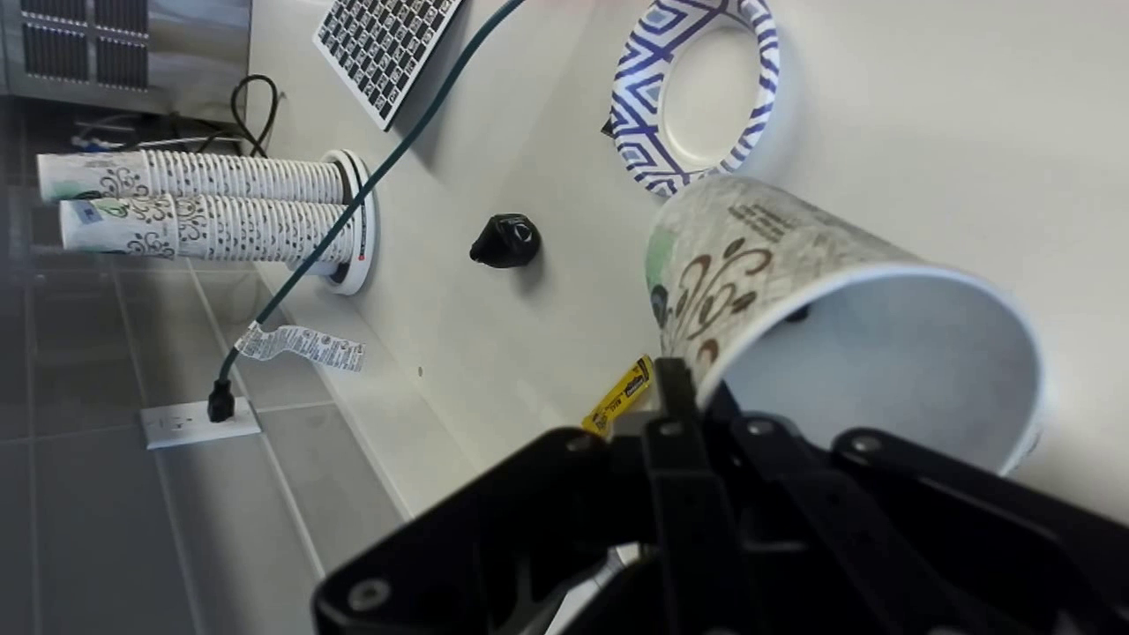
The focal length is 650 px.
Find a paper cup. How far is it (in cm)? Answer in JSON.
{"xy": [108, 226], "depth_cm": 86.0}
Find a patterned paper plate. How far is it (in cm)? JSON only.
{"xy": [645, 58], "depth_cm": 52.4}
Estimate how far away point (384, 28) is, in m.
0.87
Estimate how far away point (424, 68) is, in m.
0.86
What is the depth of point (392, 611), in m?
0.08
